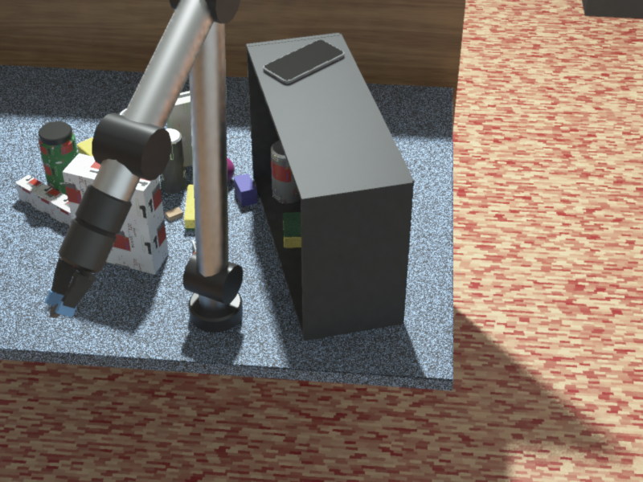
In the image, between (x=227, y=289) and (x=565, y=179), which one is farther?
(x=565, y=179)

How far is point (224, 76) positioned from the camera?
65.84 inches

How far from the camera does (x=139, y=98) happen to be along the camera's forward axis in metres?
1.480

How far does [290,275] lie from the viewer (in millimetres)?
2047

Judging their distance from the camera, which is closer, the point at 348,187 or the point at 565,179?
the point at 348,187

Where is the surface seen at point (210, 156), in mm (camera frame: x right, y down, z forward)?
(-178, -137, 1736)

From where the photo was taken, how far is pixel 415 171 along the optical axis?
2310 mm

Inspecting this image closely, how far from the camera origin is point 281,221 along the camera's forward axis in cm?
216.9

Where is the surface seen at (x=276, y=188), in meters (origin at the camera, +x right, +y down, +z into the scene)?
(-0.092, -0.107, 2.193)

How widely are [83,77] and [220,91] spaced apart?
3.341 feet

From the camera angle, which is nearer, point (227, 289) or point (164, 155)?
point (164, 155)

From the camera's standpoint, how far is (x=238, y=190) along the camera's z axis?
2.218 meters

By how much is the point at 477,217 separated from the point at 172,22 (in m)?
1.870

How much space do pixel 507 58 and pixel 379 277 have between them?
2.290 meters

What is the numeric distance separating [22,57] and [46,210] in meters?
0.595

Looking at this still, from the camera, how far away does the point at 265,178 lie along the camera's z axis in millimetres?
2275

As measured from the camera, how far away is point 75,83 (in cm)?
257.3
